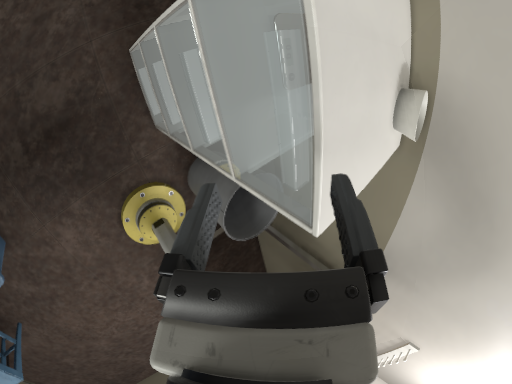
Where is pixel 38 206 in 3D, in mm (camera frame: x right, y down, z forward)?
(-986, 66, 614)

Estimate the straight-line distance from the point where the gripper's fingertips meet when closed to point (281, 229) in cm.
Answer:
126.7

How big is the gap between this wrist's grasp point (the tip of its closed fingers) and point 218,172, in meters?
0.835

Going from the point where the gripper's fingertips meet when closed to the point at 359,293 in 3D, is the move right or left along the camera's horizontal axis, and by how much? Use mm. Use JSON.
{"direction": "right", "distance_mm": 21}

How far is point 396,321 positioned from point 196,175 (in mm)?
1333

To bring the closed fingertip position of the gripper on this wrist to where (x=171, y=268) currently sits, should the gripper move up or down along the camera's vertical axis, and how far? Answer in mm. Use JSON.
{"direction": "down", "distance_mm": 35}

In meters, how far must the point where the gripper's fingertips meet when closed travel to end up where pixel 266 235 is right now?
1.543

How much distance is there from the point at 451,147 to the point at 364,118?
33.4 cm

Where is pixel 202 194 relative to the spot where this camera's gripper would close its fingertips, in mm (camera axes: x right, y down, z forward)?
(-42, 3, -8)

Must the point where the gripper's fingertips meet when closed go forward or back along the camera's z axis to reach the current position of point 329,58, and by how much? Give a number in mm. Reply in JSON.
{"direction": "forward", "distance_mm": 38}

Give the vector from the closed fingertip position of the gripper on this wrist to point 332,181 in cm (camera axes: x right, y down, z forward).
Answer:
(3.3, -0.4, -1.3)

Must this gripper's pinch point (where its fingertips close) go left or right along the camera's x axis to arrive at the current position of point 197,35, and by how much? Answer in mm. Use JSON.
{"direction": "left", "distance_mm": 104}

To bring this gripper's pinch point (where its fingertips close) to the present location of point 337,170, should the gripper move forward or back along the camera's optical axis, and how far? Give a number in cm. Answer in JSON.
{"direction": "forward", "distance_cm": 13.9}

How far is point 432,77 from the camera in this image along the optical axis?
31.7cm

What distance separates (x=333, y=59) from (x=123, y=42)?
89.8cm

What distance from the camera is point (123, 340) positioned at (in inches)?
49.61

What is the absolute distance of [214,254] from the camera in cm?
154.5

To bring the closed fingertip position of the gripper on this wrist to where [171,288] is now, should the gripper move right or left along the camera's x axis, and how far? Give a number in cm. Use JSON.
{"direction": "left", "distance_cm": 4.1}

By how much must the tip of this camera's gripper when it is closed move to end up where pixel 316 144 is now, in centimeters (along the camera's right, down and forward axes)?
(5.5, -5.0, 9.4)

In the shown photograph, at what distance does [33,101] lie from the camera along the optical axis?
45.6 centimetres
